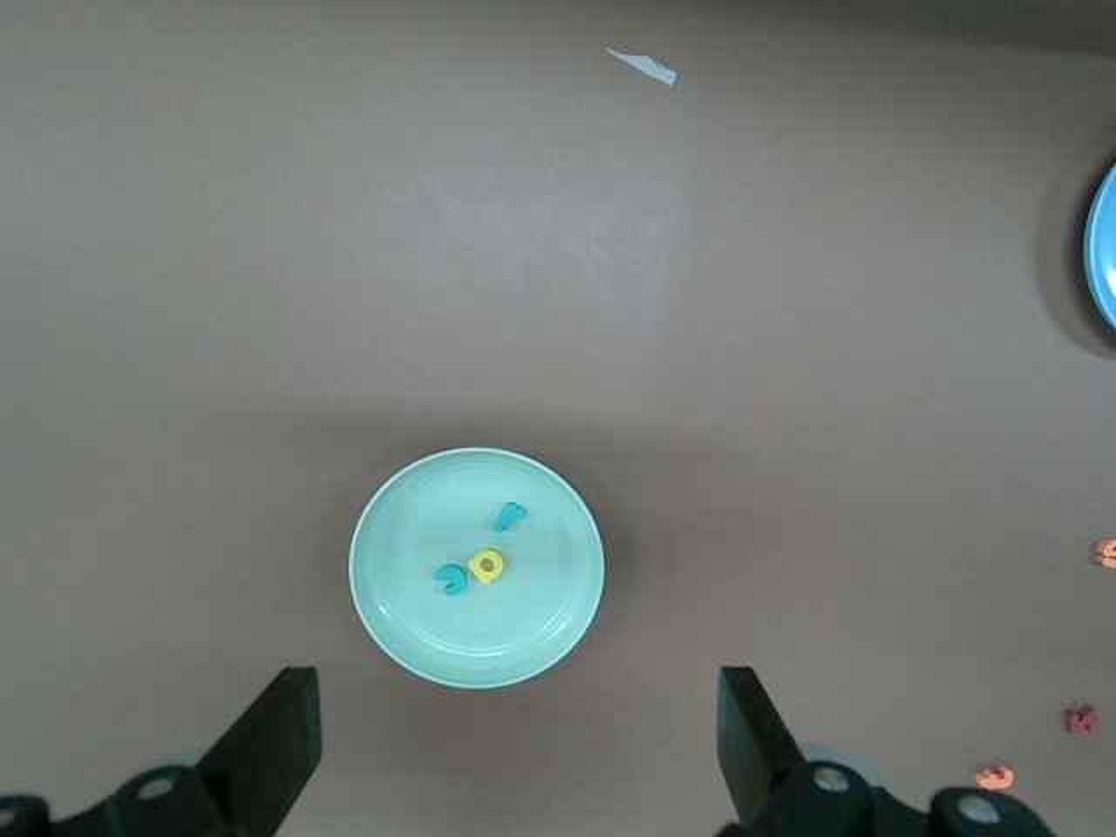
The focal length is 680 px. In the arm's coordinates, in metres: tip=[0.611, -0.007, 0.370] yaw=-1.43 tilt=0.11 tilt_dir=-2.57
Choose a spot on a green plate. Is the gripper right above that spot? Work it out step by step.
Green plate: pixel (523, 632)
Spot straight below the gripper: (528, 416)
Offset right in the image ≈ -0.009 m
Offset up in the image ≈ -0.177 m
Image right, in the arm's axes = (cos(yaw), sin(yaw)) = (cos(-1.43), sin(-1.43)) = (0.140, -0.990)
Image up, in the arm's axes = (-sin(yaw), cos(yaw)) = (0.990, 0.140)
Move = offset right * image right + offset up * image up = -0.009 * (0.140, -0.990) + (-0.177) * (0.990, 0.140) = (-0.176, -0.016) m
Goal = tip + move = (0.611, -0.007) + (-0.176, -0.016) = (0.435, -0.023) m
Distance to move = sqrt((-0.176)^2 + (-0.016)^2) = 0.177 m
Lined up (within 0.02 m)? 0.177 >= 0.02, so no
